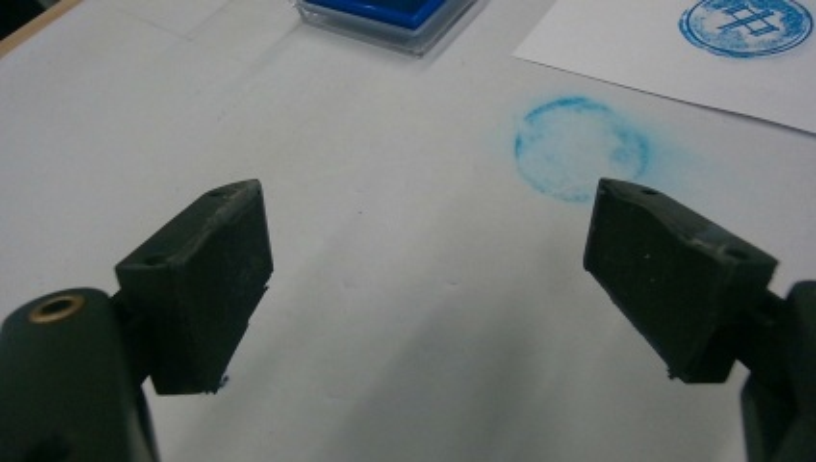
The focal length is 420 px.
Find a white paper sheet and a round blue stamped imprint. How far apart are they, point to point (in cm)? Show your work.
White paper sheet: pixel (616, 41), depth ~ 17.4 cm
Round blue stamped imprint: pixel (580, 145), depth ~ 15.1 cm
Gap across the image ~ 5.4 cm
Depth gap = 17.4 - 15.1 = 2.3 cm
Distance = sqrt(gap across the image**2 + depth gap**2) = sqrt(5.4**2 + 2.3**2) = 5.9 cm
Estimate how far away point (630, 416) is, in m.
0.10
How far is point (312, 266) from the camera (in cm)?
14.9
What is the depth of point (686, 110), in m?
0.15
